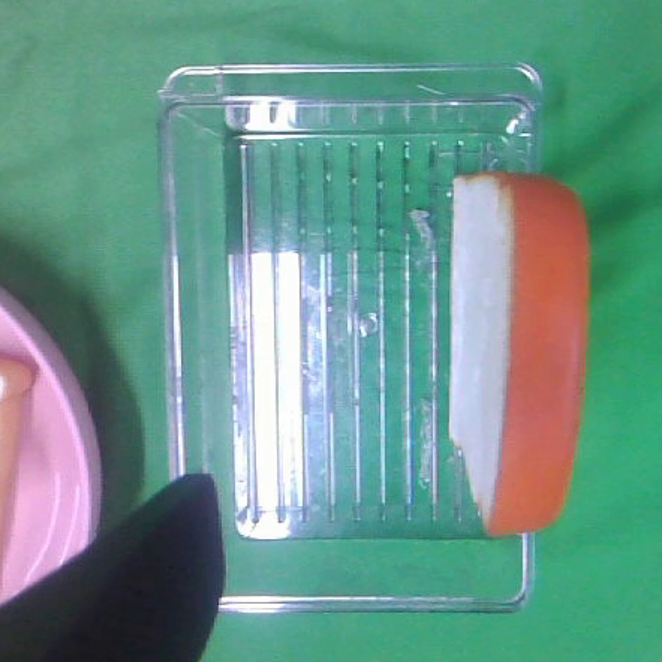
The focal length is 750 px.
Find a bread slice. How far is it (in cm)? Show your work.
Location: (520, 229)
Opposite edges: (516, 532), (521, 176)
Span in pixels = √((521 − 516)² + (532 − 176)²) = 356 px
Actual span ≈ 9.4 cm
Distance from the camera = focal length × actual span ÷ span in pixels = 750 × 9.4 ÷ 356 = 19.8 cm
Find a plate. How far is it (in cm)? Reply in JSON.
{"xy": [54, 518], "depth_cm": 32.4}
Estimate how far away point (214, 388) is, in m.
0.32
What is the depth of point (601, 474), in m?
0.32
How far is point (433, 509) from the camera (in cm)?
32.5
